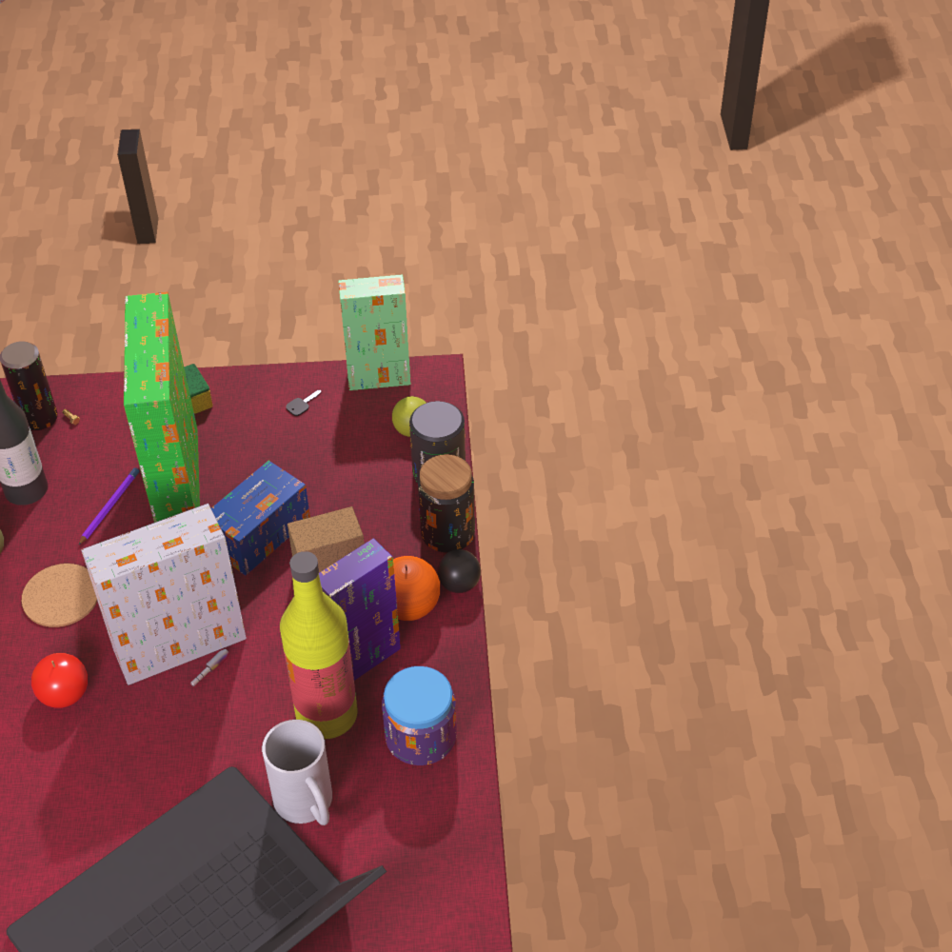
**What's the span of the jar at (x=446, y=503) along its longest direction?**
0.4 ft

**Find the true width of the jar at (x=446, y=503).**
0.2 ft

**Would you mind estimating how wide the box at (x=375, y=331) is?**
0.3 ft

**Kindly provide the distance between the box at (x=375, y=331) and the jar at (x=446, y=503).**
1.1 ft

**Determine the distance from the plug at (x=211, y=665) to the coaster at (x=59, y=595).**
0.8 ft

